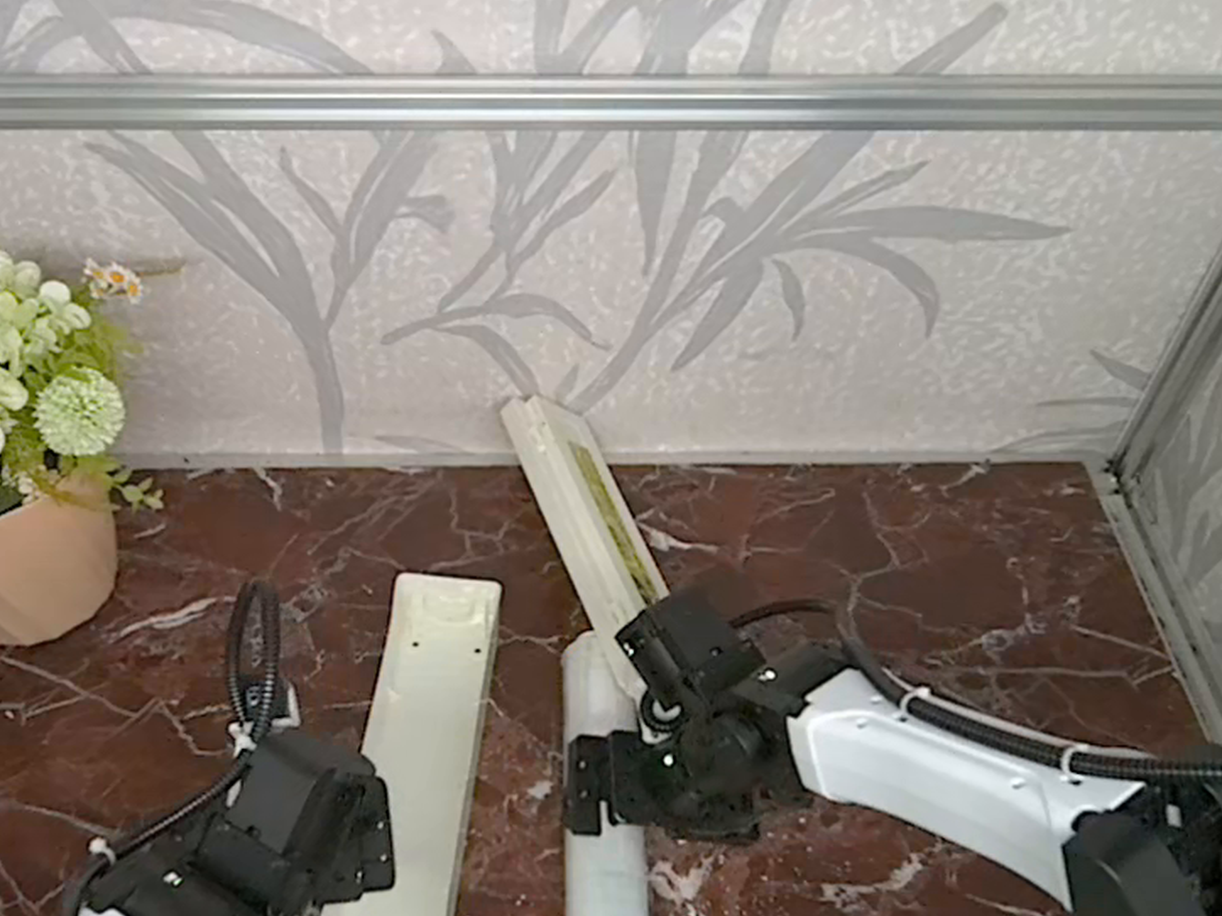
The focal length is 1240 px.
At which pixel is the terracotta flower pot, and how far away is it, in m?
(26, 575), 0.980 m
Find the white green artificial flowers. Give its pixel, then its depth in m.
(4, 387), 0.885 m
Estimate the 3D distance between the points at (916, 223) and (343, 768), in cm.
73.2
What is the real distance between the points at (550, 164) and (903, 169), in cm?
29.7
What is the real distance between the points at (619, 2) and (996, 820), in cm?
66.4
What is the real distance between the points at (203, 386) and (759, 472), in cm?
55.4
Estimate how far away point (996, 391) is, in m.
1.22
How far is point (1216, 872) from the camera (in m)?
0.54
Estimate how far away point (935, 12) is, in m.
0.94
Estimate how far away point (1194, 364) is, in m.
1.15
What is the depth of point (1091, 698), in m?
1.06
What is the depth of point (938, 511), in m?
1.20
